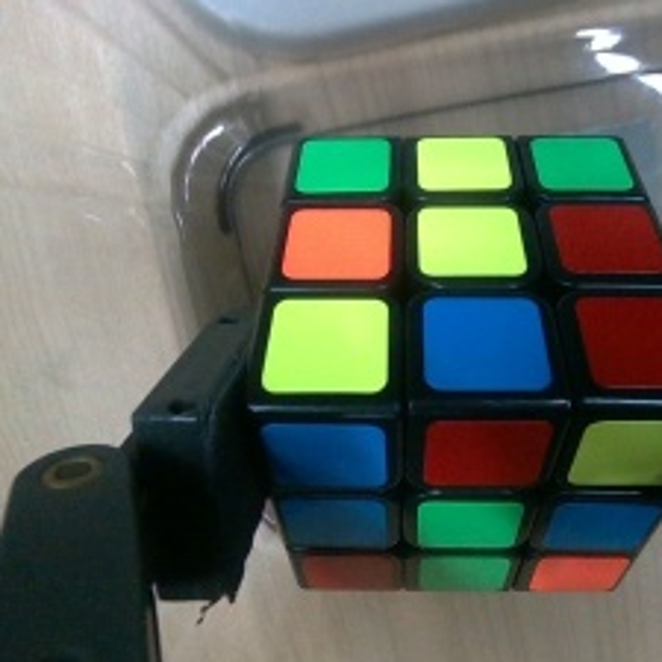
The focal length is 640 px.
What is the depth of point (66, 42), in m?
0.157
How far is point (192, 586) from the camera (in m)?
0.075
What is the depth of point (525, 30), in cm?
16.0
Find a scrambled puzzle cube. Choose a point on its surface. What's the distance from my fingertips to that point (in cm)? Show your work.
Where the fingertips would meet: at (449, 357), depth ≈ 11.2 cm
Scrambled puzzle cube: at (483, 363), depth ≈ 7.7 cm
Ahead = object depth − fingertip depth = 7.7 − 11.2 = -3.5 cm
Right of the fingertips ≈ 0.1 cm
Down from the fingertips ≈ -0.1 cm
Straight-line distance = √(ahead² + right² + down²) = √((-3.5)² + 0.1² + (-0.1)²) = 3.5 cm
